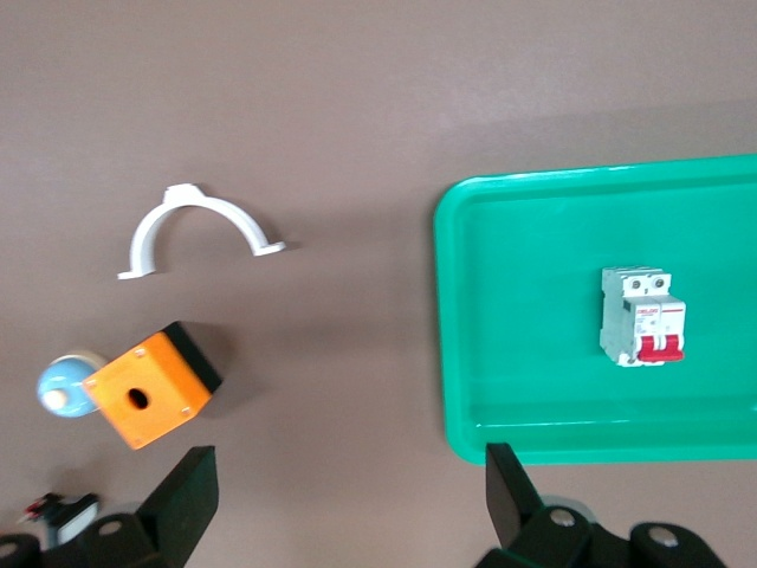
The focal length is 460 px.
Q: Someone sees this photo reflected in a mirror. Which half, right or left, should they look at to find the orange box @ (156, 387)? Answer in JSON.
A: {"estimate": "right"}
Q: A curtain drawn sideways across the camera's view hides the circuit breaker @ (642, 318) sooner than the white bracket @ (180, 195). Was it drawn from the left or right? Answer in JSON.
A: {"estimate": "right"}
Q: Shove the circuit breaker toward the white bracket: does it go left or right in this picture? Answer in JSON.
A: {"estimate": "left"}
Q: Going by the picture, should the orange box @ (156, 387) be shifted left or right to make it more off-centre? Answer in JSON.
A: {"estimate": "left"}
